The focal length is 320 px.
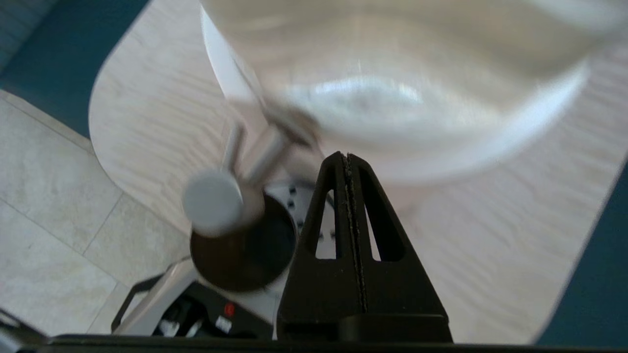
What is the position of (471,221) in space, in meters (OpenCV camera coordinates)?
(0.182, 0.051, 0.365)

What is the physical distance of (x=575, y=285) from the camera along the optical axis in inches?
14.05

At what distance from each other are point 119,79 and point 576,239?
0.618 m

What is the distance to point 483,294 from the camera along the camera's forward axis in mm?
348

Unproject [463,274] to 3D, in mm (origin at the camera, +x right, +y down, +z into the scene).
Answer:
(167, 110, 354)

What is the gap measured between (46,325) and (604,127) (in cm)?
169.9

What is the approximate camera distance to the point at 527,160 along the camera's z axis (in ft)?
1.218

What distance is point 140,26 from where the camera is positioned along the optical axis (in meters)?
0.460

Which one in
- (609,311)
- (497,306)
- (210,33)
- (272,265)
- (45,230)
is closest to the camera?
(210,33)

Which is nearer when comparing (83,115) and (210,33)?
(210,33)

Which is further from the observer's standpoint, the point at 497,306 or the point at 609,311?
the point at 609,311

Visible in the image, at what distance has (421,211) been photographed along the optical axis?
0.373 meters

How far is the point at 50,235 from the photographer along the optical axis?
1.246 metres

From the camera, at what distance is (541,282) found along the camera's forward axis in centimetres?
34.5

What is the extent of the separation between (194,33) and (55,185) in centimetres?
125.2

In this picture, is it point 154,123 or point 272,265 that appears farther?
point 154,123

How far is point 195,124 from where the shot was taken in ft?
1.379

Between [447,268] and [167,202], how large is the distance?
35.2 centimetres

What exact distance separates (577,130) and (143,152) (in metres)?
0.547

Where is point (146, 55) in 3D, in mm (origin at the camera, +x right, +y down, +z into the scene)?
(-242, -176, 450)

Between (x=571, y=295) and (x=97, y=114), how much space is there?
2.117ft

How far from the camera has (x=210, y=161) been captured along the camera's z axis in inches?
16.08

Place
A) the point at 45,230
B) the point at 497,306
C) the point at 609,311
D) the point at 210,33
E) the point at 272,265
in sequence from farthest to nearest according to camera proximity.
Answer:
1. the point at 45,230
2. the point at 609,311
3. the point at 497,306
4. the point at 272,265
5. the point at 210,33
